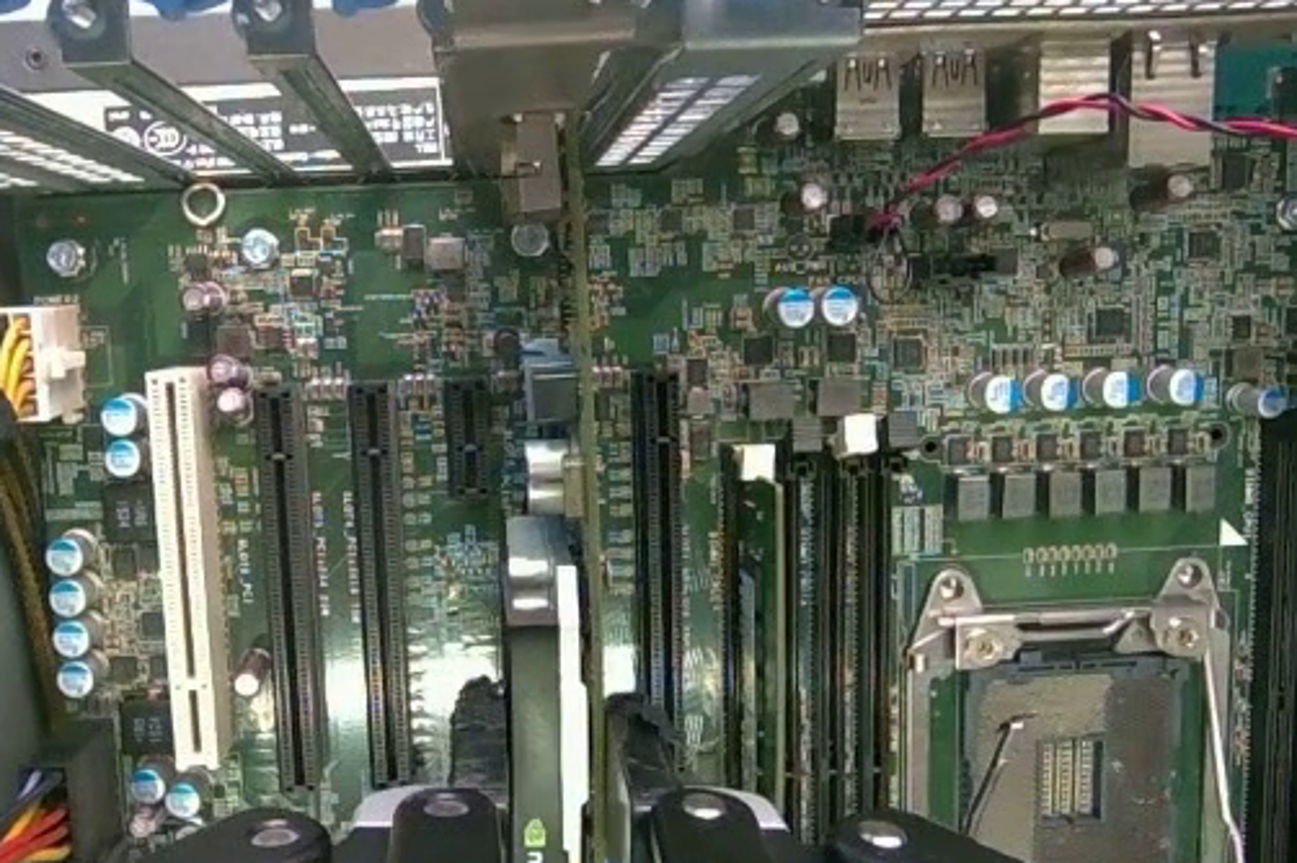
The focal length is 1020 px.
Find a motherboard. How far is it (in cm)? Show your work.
Location: (900, 484)
Opposite edges: (56, 602), (1269, 504)
Span in pixels = √((1269 - 56)² + (602 - 504)²) = 1217 px
Actual span ≈ 27.3 cm
Distance = focal length · actual span / span in pixels = 1020 · 27.3 / 1217 = 22.9 cm
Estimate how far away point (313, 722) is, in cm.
22.9
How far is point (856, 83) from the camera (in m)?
0.202
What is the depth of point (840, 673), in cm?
23.0
